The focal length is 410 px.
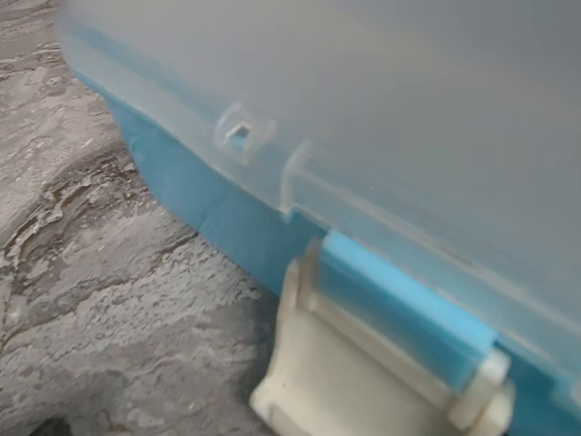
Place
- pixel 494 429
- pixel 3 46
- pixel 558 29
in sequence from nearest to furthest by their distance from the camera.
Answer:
1. pixel 558 29
2. pixel 494 429
3. pixel 3 46

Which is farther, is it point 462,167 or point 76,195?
point 76,195

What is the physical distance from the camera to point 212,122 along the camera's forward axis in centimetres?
8.5

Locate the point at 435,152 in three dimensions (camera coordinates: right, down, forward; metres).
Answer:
(0.022, -0.010, 0.064)

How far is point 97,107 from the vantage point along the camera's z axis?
0.215 metres

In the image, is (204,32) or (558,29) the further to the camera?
(204,32)

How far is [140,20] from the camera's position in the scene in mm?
93

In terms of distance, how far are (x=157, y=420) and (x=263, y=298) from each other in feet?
0.155

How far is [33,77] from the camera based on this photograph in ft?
0.768

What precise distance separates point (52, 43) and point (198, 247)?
0.651ft

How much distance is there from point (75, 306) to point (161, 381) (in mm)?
45

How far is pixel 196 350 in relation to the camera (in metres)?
0.140

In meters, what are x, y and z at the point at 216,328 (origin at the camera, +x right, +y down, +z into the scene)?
(-0.026, 0.034, 0.144)

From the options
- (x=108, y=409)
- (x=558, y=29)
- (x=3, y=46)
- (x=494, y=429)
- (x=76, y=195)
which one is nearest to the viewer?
(x=558, y=29)

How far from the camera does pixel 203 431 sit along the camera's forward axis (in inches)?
5.01

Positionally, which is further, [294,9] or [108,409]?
[108,409]

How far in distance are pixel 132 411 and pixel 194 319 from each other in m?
0.031

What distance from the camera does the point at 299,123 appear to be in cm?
7.7

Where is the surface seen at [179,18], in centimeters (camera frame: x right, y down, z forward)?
(-2.5, -4.1, 8.4)

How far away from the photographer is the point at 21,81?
0.764ft

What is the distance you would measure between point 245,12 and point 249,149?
0.080 feet

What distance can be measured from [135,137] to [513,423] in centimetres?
12.5

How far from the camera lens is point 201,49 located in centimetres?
8.4
